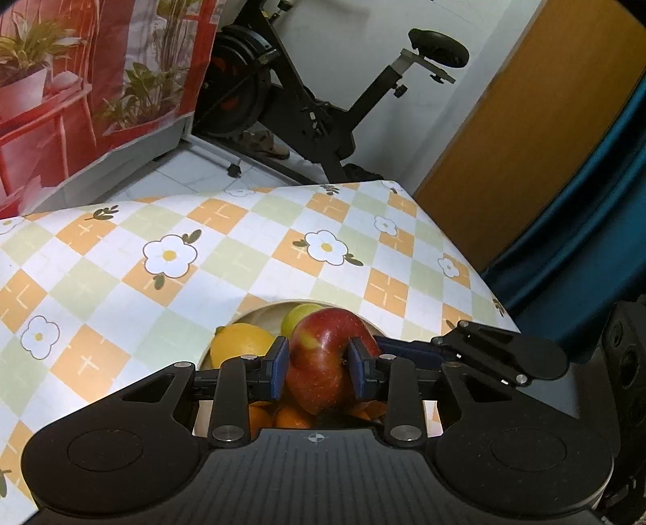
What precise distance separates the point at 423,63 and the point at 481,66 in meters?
0.372

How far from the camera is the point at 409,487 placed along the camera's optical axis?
0.044m

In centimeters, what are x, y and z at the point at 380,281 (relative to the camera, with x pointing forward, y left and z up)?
(36.0, -7.7, -0.9)

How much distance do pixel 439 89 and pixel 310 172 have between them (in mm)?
693

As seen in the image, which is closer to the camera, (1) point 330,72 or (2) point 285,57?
(2) point 285,57

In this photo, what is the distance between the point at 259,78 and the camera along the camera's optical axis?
0.936 meters

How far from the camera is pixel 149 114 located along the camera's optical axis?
0.774 metres

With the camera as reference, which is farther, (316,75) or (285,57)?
(316,75)

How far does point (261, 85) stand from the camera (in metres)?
0.960

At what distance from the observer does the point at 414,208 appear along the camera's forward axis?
511mm

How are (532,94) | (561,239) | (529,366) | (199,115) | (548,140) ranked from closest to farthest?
(529,366) < (532,94) < (548,140) < (561,239) < (199,115)

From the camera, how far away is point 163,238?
285mm

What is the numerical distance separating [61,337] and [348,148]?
110.7 cm

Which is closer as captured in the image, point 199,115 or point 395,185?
point 395,185

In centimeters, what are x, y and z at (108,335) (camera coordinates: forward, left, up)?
(20.4, 17.4, -5.2)

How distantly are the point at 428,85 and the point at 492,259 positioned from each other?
76.7 cm

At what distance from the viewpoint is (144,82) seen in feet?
2.166

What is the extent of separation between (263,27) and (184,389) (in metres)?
1.188

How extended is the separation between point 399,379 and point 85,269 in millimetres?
286

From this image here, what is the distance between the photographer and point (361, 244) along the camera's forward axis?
39.0 cm

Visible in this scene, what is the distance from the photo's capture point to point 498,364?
0.154 metres

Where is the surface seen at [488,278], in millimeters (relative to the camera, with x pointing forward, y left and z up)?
(846, -541, -14)

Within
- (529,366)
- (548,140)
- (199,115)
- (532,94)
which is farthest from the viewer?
(199,115)
